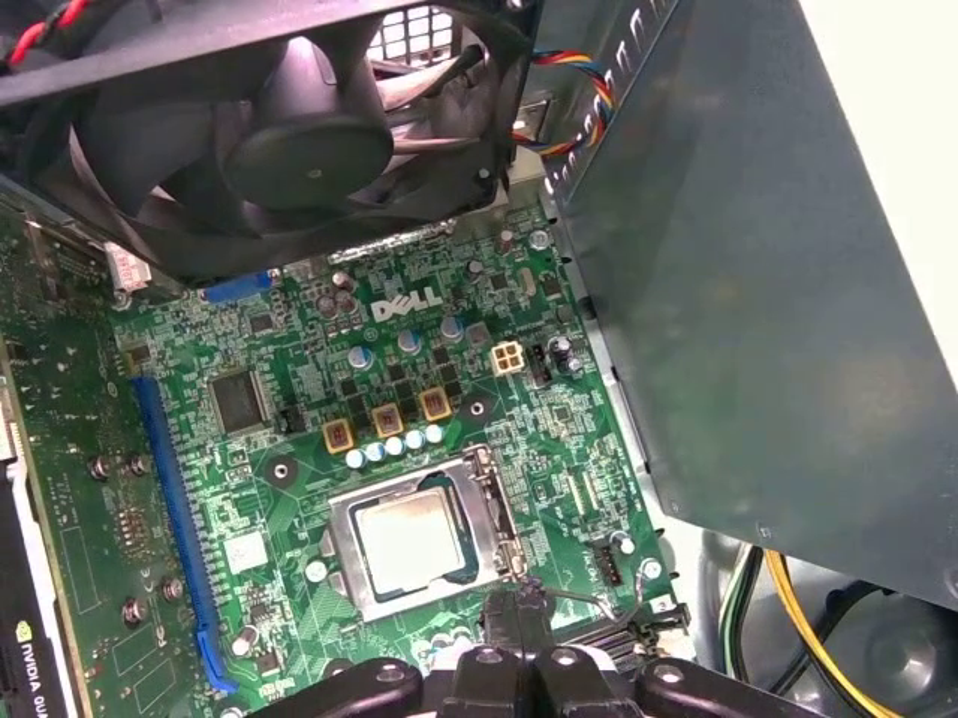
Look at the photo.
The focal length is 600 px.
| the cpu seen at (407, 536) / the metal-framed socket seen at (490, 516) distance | 3.0 cm |
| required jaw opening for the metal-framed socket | 6.0 cm |
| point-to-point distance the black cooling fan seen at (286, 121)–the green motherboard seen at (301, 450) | 13.2 cm |
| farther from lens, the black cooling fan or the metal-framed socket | the metal-framed socket |
